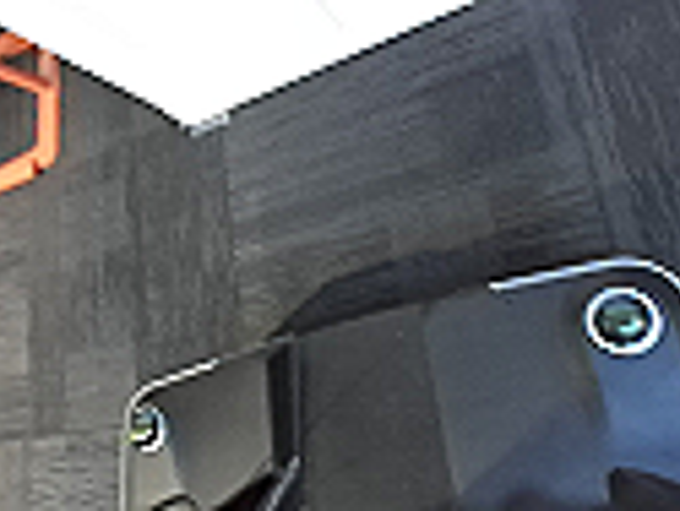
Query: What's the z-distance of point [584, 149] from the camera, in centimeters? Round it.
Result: Around 67 centimeters.
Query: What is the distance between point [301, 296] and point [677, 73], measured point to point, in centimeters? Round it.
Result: approx 67 centimeters
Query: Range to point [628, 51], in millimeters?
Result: About 663 millimeters.
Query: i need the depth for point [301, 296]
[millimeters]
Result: Around 852 millimeters.
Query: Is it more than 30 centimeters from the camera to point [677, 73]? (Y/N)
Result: Y
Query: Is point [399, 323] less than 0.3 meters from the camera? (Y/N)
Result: N
